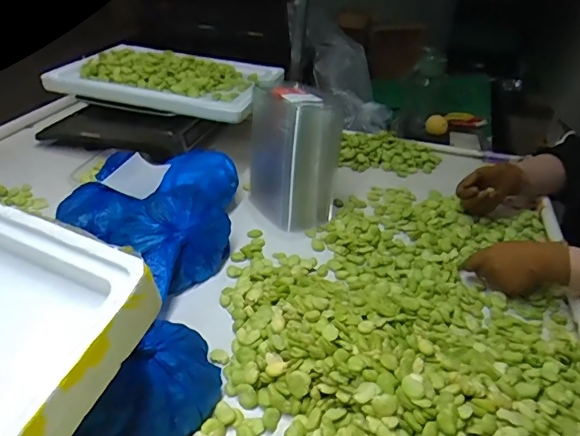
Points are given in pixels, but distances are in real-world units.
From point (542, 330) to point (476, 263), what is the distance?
0.425 ft

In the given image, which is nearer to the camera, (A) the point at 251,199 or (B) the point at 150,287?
(B) the point at 150,287

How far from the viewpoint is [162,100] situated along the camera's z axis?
969 mm

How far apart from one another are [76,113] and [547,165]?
975 millimetres

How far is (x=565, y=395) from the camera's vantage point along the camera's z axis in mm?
550

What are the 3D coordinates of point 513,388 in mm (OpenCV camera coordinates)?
(241, 184, 534)

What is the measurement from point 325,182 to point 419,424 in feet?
1.755

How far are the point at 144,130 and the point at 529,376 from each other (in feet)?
2.607

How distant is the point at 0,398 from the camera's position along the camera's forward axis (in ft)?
1.375

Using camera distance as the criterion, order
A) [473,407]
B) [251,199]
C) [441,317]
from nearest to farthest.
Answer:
[473,407] < [441,317] < [251,199]

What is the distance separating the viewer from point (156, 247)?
0.672 metres

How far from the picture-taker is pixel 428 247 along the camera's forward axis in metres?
0.822

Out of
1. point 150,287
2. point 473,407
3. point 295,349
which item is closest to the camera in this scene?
point 150,287

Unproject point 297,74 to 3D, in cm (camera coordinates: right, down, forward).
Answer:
(1.9, -35.0, 121.2)

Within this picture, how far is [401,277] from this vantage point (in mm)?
757

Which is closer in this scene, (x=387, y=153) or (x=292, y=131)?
(x=292, y=131)

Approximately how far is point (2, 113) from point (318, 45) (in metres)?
1.369

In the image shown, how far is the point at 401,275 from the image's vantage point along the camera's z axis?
759 millimetres

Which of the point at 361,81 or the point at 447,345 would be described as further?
the point at 361,81

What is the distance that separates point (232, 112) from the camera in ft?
3.004

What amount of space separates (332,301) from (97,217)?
357 mm

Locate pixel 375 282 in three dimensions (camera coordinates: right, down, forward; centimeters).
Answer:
(12.8, 9.6, 74.3)

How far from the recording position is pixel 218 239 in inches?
29.87
